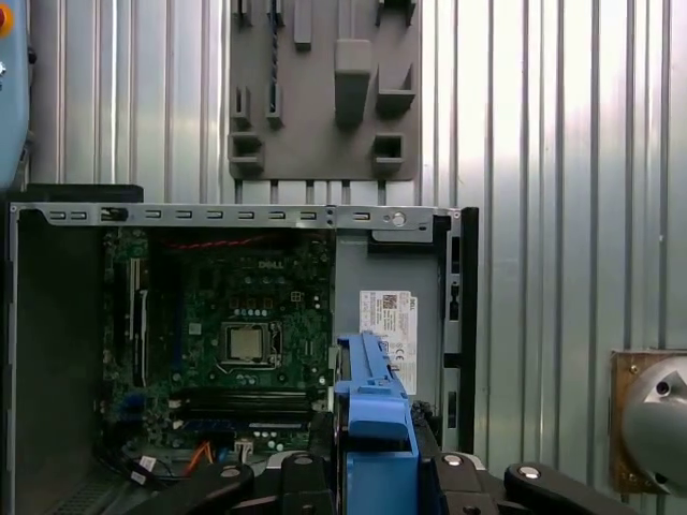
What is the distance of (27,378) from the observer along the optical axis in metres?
0.32

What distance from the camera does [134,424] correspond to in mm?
448

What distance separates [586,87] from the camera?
469mm

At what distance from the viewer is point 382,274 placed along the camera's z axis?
314 mm

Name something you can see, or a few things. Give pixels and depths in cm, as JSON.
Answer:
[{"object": "green motherboard", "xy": [232, 334], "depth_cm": 45.0}, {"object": "power supply", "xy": [392, 315], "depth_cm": 31.4}]

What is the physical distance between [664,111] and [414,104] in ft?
0.92

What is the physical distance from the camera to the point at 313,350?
0.46 m

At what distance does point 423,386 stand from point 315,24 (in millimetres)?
392

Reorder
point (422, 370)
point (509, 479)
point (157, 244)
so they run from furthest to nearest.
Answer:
point (157, 244), point (422, 370), point (509, 479)

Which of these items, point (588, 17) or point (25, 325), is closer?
point (25, 325)

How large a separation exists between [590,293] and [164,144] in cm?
50.3

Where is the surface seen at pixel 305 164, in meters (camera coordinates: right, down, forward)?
(-0.042, -0.107, 0.465)

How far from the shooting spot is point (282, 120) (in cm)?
45.8

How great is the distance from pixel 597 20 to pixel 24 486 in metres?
0.70

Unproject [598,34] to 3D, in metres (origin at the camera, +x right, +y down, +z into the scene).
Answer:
(0.285, -0.254, 0.469)

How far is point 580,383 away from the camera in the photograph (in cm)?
47.1

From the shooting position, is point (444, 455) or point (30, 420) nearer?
point (444, 455)

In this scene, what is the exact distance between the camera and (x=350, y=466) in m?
0.12
